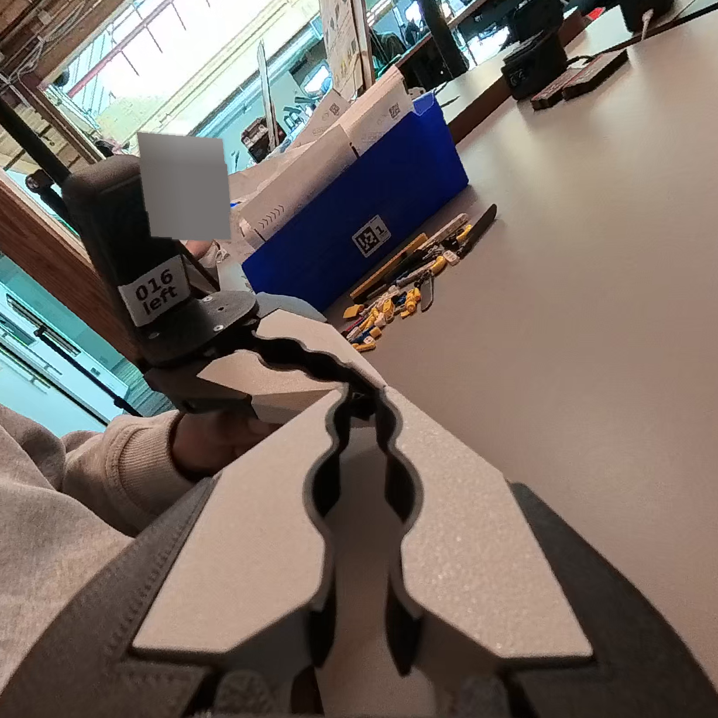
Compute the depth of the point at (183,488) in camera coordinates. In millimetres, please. 339 millimetres.
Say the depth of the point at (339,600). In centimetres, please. 21.1 centimetres.
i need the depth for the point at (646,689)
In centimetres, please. 5.3 centimetres.
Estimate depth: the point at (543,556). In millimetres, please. 73 millimetres.
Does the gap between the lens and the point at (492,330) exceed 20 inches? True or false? False.
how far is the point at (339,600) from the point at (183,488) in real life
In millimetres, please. 177 millimetres.
